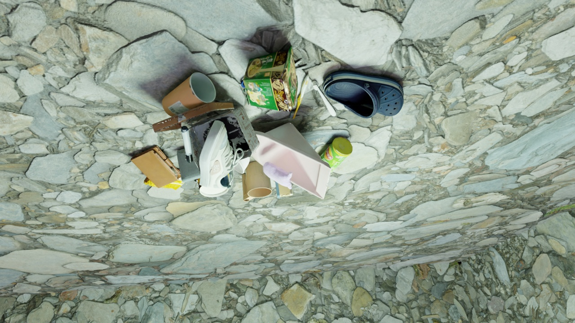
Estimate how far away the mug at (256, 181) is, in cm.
142.9
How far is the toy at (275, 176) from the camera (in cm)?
126.5
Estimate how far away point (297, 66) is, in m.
1.006
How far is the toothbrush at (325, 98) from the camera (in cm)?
112.8
